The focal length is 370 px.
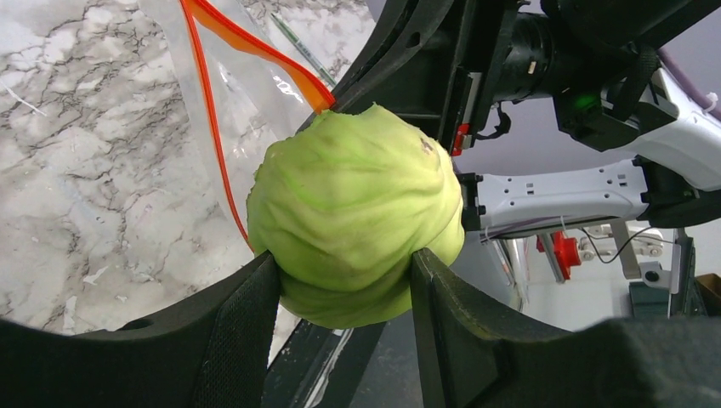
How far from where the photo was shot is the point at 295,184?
12.8 cm

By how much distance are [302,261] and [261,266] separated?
0.052 feet

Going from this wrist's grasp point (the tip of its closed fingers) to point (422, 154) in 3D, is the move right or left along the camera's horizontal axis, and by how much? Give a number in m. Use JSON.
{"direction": "right", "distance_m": 0.029}

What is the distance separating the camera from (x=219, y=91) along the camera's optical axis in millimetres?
388

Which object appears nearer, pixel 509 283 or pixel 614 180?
pixel 614 180

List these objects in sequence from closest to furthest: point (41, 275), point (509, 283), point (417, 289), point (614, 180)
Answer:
point (417, 289) → point (41, 275) → point (614, 180) → point (509, 283)

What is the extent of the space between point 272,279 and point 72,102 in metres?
0.272

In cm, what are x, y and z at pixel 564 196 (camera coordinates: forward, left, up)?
(45.8, -25.0, 1.5)

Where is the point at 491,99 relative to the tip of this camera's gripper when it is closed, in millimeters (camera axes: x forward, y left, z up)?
(57, -79, 80)

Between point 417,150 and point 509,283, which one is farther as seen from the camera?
point 509,283

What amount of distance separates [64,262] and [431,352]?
282 millimetres

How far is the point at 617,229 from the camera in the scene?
741 millimetres

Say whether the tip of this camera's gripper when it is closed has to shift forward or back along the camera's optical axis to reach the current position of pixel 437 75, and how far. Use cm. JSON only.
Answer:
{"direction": "forward", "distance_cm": 5.0}

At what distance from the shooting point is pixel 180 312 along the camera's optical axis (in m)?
0.082

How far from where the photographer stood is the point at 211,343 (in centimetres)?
7.6

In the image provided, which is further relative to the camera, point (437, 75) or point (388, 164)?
point (437, 75)

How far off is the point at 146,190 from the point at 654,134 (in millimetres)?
437

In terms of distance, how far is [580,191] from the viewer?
1.492 feet

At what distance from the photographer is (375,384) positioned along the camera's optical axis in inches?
19.31

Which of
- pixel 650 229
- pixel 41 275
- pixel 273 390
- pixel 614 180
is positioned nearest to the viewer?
pixel 41 275

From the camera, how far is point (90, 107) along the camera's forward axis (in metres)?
0.292

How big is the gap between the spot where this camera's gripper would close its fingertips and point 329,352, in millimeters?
329

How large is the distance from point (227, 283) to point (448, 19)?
164 mm

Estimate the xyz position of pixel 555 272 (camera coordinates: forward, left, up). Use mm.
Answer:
(1387, -726, -242)

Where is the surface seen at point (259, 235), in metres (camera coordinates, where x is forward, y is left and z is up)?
(0.136, 0.038, -0.010)

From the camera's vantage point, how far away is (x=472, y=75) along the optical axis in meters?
0.193

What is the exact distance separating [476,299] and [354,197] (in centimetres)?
5.4
